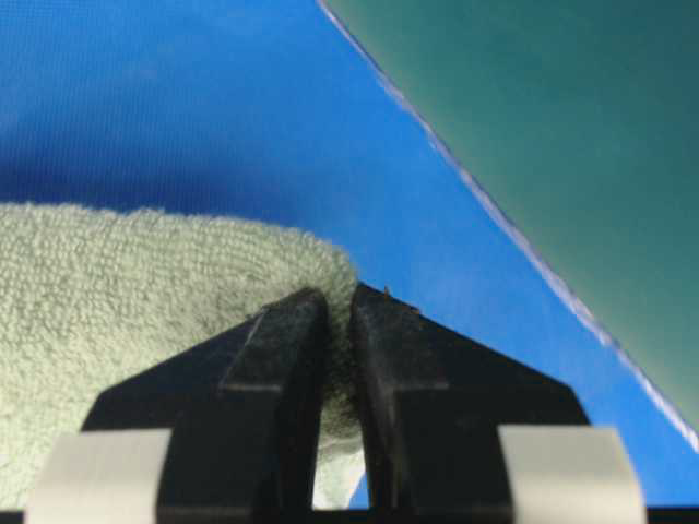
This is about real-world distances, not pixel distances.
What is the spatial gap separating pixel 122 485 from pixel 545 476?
0.045 metres

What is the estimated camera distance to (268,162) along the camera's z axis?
25.6 cm

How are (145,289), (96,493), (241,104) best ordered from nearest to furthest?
(96,493) < (145,289) < (241,104)

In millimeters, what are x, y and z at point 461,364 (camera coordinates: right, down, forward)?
(16, 13, 98)

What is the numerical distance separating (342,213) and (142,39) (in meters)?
0.092

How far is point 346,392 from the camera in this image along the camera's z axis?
0.143m

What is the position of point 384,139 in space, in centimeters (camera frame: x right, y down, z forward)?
(1.5, -5.1, 26.9)

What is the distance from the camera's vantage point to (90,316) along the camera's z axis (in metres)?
0.164

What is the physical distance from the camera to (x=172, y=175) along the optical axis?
0.244 m

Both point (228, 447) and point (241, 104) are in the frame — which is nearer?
point (228, 447)

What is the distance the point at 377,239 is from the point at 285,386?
0.590 feet

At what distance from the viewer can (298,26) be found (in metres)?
0.261

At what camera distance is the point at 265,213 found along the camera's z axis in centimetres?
25.4

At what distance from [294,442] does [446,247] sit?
0.180 m

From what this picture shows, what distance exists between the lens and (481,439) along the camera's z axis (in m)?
0.079

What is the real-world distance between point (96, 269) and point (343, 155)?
0.124 m

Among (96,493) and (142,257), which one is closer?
(96,493)

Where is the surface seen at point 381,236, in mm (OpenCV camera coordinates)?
(14, -14, 267)

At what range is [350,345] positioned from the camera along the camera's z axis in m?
0.138

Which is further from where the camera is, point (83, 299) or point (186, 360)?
point (83, 299)

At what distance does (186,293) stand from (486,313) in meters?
0.147

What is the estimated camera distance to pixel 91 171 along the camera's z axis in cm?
23.6

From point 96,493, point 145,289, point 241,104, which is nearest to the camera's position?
point 96,493
